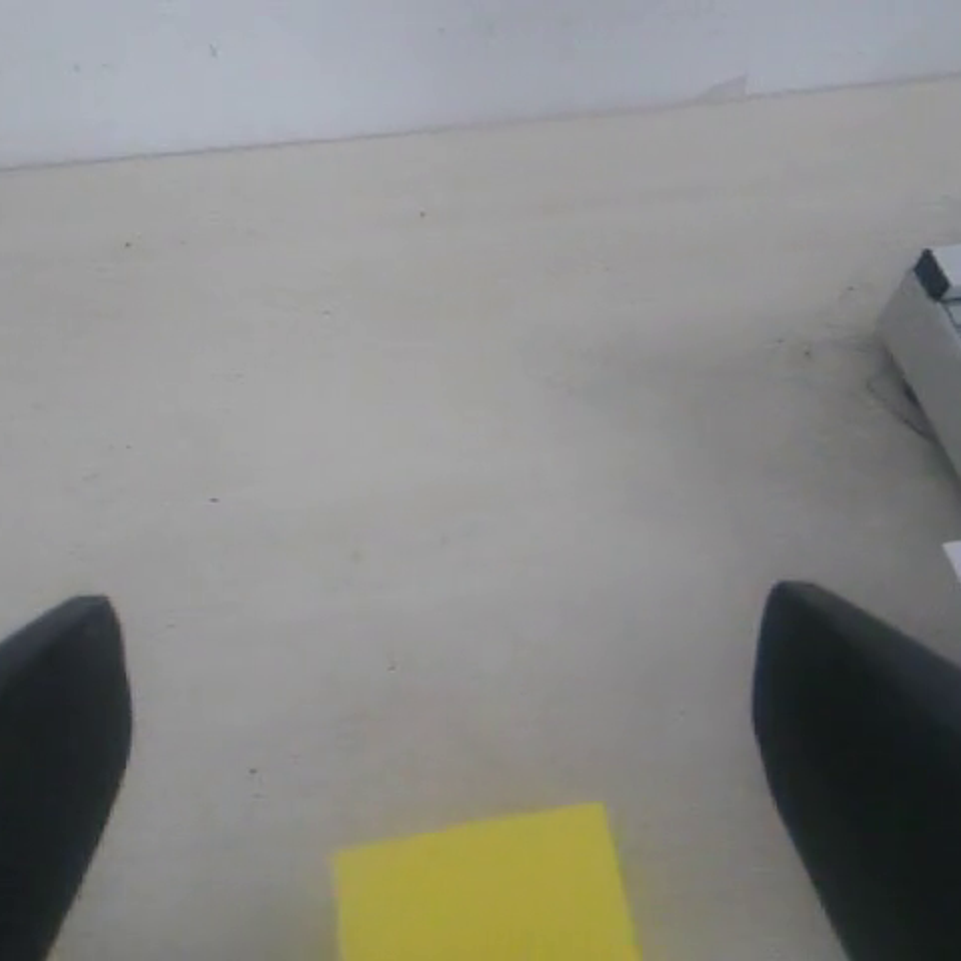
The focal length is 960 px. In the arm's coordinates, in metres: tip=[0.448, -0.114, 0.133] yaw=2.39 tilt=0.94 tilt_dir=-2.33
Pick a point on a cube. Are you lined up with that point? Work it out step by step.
Cube: at (487, 893)
Where the gripper would land, going straight down: (408, 838)
Offset right in the image ≈ 0.017 m
Offset up in the image ≈ -0.010 m
Image right, in the arm's axes = (cos(yaw), sin(yaw)) = (cos(2.39), sin(2.39)) = (-0.731, 0.683)
Image up, in the arm's axes = (-sin(yaw), cos(yaw)) = (-0.683, -0.731)
Move = offset right × image right + offset up × image up = 0.017 × (-0.731, 0.683) + (-0.010) × (-0.683, -0.731) = (-0.006, 0.019) m
New position = tip + move = (0.448, -0.114) + (-0.006, 0.019) = (0.442, -0.095) m
Length of the move = √((-0.006)² + 0.019²) = 0.01992 m
Lined up (within 0.02 m)? 0.01992 < 0.02, so yes
